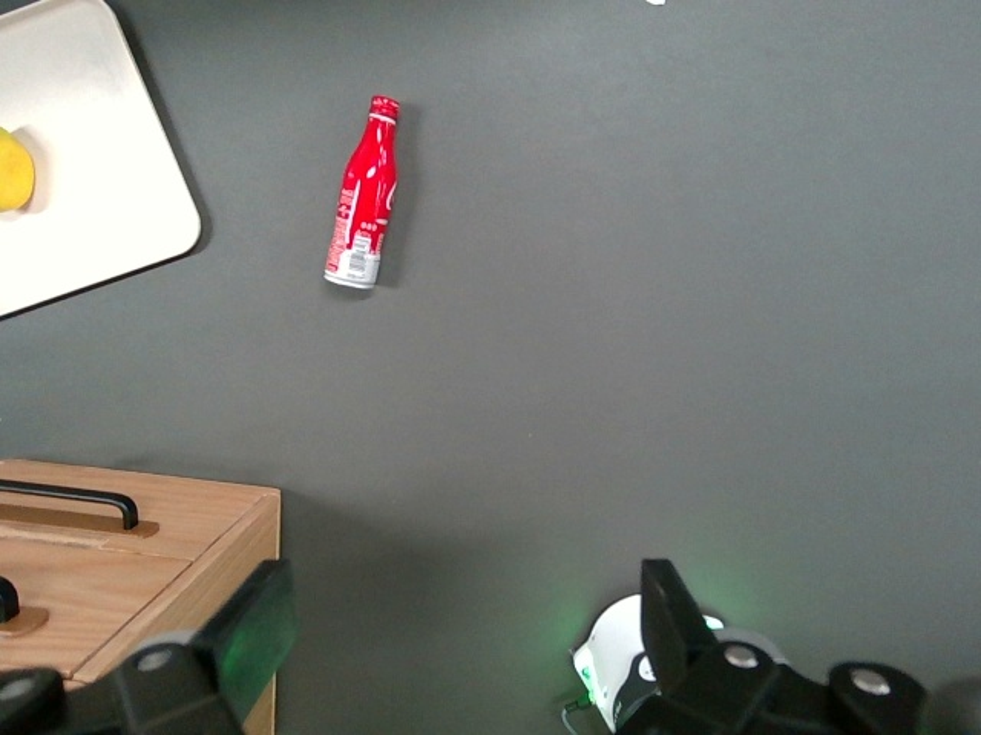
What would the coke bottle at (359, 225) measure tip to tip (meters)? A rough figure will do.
0.19 meters
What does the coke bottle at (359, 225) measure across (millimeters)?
50 millimeters
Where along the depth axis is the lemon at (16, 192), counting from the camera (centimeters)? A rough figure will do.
60 centimeters
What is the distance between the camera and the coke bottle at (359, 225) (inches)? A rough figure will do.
23 inches
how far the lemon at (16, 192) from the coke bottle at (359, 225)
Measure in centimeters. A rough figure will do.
36 centimeters
